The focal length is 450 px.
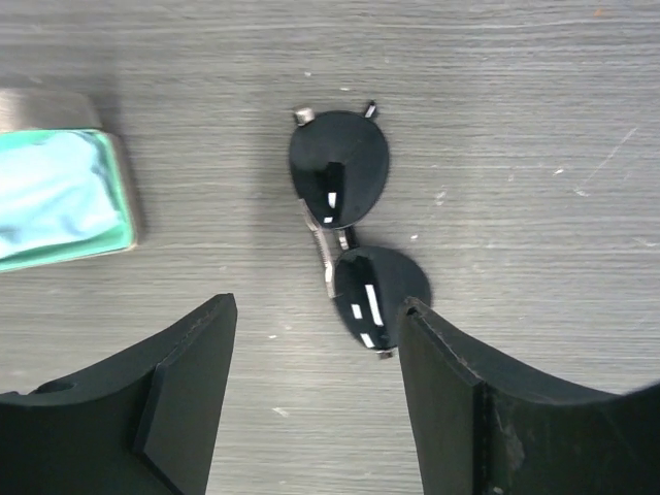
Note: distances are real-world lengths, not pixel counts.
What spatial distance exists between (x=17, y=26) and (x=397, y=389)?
11.83 inches

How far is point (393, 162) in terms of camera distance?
9.82 inches

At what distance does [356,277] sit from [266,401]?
0.103 m

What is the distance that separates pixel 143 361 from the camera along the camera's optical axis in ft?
0.289

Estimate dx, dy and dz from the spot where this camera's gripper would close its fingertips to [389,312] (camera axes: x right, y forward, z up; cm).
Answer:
(3.9, 9.8, -1.6)

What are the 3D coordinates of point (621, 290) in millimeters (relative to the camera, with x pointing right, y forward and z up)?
(170, 260, -25)

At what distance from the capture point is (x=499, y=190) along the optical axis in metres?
0.251

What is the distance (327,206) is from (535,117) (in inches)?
4.87

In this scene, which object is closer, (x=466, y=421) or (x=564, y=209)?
(x=466, y=421)

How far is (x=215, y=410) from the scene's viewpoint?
4.84 inches

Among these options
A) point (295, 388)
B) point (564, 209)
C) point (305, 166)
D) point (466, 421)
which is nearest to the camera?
point (466, 421)

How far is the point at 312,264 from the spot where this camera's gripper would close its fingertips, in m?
0.113

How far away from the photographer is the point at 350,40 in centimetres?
23.8

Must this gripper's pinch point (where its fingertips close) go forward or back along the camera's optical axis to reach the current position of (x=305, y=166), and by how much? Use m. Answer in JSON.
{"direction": "forward", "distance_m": 0.082}

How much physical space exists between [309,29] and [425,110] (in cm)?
7.5

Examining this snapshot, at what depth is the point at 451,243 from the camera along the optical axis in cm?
25.7

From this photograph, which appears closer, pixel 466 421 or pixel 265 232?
pixel 466 421

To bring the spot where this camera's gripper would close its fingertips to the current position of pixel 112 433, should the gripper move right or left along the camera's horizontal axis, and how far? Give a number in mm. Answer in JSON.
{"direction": "left", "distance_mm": 26}

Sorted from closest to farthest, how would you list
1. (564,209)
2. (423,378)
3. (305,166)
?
(423,378)
(305,166)
(564,209)

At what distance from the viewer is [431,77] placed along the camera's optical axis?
9.47 inches

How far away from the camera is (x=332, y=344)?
0.271m

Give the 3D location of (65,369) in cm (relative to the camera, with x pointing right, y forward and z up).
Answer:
(-16.9, 27.8, -7.8)

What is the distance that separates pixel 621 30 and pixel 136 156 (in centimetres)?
26.9

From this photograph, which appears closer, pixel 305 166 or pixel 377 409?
pixel 305 166

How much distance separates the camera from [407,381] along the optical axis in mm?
132

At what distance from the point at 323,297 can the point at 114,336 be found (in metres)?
0.132

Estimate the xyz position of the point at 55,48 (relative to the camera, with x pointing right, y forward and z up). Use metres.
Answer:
(-0.151, 0.241, 0.109)
